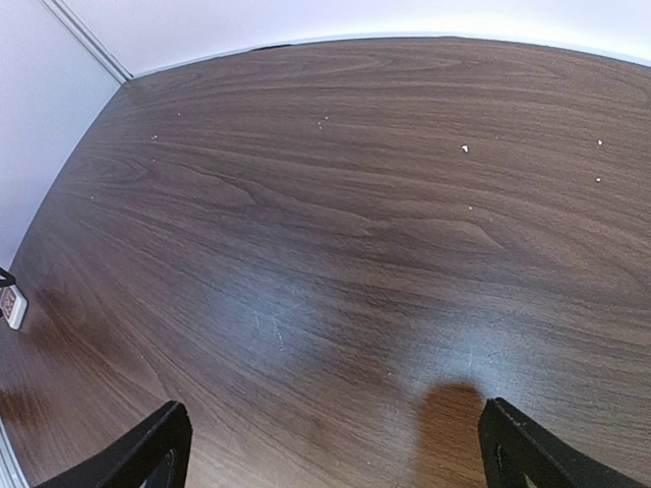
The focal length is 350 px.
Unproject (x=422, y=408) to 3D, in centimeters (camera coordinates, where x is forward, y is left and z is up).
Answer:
(17.9, -5.3, -9.6)

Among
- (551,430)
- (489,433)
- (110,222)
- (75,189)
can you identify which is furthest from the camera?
(75,189)

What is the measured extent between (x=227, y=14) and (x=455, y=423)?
580mm

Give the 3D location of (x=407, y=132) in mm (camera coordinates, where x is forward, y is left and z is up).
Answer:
(273, -64, 91)

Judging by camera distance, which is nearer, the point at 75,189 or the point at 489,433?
the point at 489,433

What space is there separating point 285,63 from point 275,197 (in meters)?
0.215

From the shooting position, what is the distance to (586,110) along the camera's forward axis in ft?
0.721

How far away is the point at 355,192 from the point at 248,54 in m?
0.338

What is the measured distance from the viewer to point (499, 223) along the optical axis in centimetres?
21.1

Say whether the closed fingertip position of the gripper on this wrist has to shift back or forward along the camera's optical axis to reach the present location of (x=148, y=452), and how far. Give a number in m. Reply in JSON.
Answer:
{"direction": "back", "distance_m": 0.026}

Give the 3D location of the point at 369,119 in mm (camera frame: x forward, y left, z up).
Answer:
(295, -35, 110)

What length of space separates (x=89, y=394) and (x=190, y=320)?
16.5 cm

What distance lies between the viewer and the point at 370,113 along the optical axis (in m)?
0.299

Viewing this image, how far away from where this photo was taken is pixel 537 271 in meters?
0.188

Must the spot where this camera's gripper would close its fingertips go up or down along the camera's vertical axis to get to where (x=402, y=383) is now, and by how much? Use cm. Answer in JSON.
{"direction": "down", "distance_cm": 2.9}

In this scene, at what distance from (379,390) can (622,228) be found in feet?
0.637

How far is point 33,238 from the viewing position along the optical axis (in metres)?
0.503

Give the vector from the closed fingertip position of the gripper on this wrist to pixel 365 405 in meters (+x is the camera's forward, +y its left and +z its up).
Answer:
(0.099, -0.020, -0.043)

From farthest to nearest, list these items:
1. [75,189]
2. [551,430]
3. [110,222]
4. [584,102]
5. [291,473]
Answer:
1. [75,189]
2. [110,222]
3. [584,102]
4. [291,473]
5. [551,430]

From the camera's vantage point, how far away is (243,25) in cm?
45.4

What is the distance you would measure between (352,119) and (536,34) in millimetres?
228

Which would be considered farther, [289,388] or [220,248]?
[220,248]

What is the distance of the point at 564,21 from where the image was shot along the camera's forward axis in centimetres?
25.0

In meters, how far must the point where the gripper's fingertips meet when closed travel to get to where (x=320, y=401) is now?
0.119

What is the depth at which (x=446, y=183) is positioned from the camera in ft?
0.783

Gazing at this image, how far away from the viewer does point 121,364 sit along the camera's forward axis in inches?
10.78

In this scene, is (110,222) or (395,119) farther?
(110,222)
